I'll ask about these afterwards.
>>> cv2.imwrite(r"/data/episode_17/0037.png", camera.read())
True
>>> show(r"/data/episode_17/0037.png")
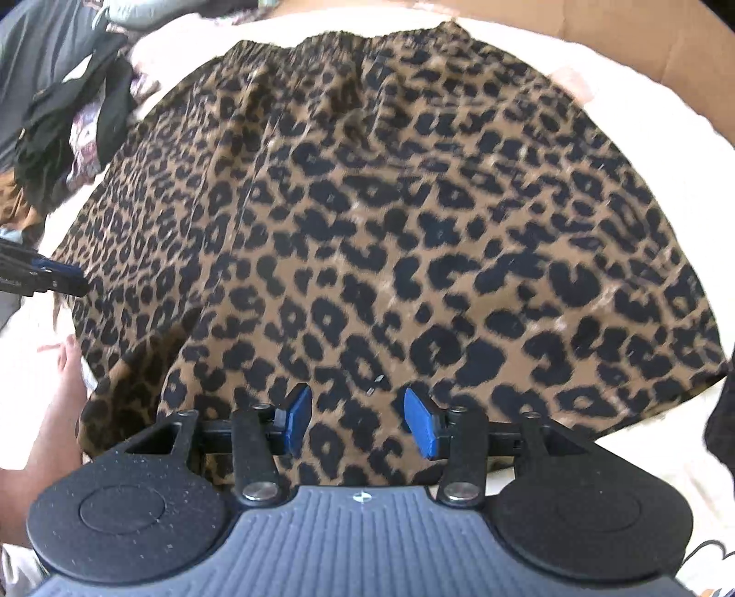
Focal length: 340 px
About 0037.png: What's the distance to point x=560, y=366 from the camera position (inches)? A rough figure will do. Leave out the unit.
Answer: 6
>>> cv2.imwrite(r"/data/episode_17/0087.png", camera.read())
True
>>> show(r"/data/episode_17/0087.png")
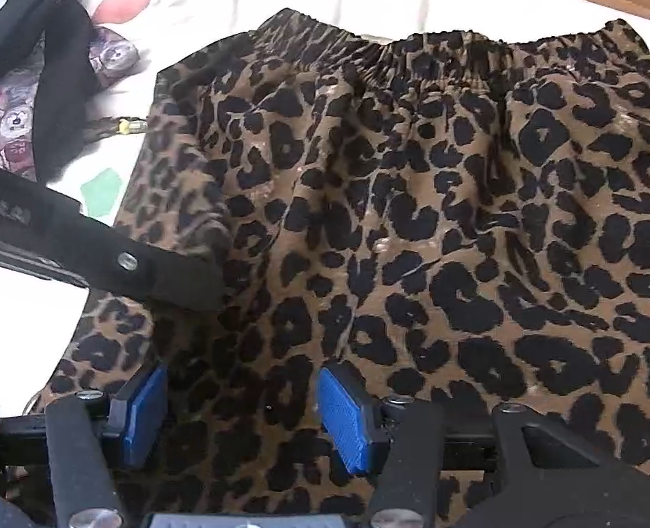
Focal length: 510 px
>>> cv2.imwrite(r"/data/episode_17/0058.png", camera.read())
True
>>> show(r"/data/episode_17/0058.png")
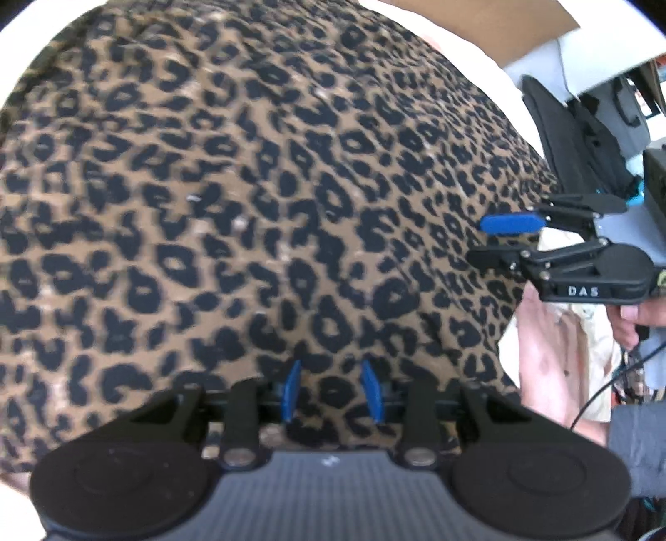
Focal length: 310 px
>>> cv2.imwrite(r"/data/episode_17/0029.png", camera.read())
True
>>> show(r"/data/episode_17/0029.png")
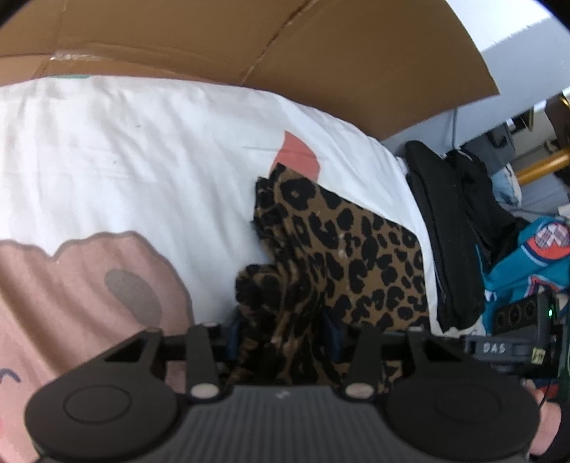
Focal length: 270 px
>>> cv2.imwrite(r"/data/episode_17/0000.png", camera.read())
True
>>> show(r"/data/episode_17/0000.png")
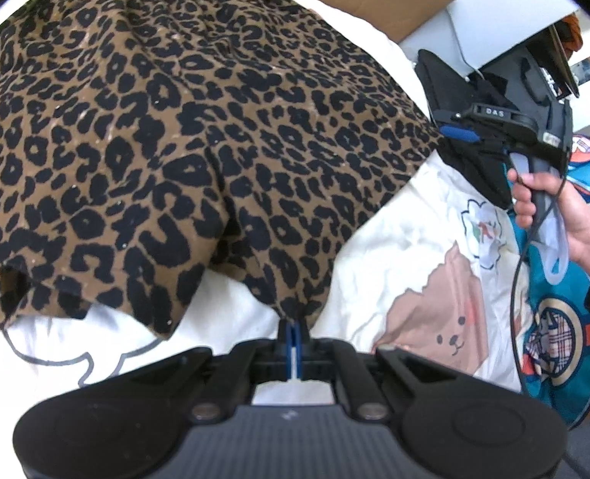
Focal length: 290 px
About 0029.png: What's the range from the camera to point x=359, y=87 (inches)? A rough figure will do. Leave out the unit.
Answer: 10
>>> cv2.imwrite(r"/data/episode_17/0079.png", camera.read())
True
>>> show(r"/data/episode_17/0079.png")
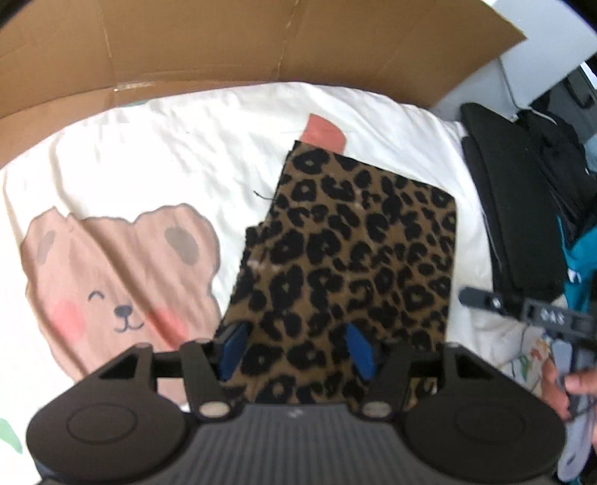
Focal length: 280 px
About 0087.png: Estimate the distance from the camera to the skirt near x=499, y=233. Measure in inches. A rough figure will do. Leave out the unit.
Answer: 9
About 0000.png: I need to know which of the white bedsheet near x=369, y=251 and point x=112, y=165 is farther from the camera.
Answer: white bedsheet near x=369, y=251
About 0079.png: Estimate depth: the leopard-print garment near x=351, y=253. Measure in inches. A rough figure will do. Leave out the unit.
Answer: 9
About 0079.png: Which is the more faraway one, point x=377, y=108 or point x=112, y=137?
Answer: point x=377, y=108
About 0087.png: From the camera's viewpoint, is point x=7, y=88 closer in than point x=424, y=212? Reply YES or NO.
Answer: NO
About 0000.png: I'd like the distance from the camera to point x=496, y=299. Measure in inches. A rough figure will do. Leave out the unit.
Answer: 12
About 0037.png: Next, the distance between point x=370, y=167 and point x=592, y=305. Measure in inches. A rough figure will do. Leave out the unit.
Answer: 6
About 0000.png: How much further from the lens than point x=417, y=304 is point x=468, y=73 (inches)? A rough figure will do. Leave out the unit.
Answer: 6
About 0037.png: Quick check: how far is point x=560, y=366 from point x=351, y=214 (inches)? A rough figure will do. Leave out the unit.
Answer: 6
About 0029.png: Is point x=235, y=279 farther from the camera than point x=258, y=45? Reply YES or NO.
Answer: NO
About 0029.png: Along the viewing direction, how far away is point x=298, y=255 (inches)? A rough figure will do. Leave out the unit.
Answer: 7
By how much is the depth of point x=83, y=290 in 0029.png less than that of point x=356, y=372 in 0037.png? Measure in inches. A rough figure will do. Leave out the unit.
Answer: 3
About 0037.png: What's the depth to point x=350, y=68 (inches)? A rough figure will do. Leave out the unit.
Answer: 10
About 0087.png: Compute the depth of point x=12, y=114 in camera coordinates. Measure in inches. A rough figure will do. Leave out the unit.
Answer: 14
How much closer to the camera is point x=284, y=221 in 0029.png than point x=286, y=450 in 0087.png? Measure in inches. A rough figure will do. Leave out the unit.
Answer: 2
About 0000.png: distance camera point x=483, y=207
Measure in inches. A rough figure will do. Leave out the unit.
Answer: 14
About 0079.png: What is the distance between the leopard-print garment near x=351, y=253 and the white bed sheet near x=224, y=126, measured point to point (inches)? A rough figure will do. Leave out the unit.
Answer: 7
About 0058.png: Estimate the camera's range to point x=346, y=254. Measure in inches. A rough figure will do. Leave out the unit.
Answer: 7
